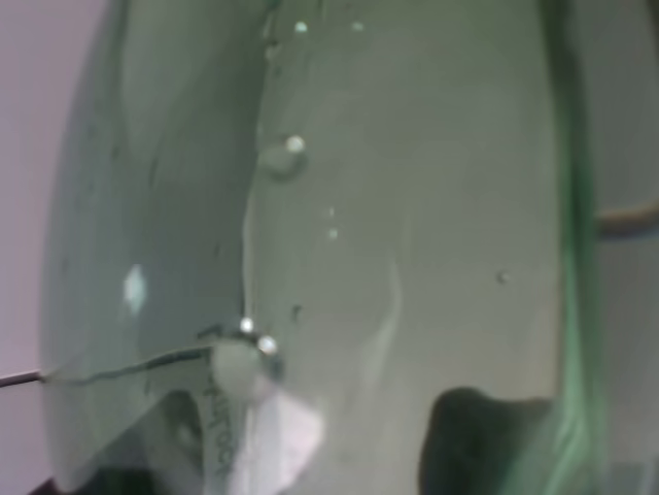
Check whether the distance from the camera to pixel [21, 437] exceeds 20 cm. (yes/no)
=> Yes
